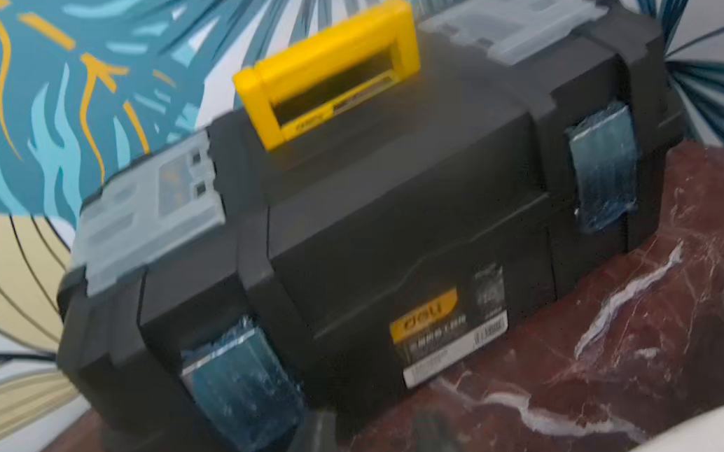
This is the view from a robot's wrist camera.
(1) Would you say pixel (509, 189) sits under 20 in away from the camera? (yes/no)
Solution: Yes.
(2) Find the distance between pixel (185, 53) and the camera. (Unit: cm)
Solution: About 45 cm from the camera.
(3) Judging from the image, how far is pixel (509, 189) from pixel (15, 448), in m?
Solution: Somewhere around 0.48 m.
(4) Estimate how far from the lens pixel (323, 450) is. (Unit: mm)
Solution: Estimated at 83 mm.
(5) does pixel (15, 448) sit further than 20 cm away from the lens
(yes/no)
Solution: Yes.
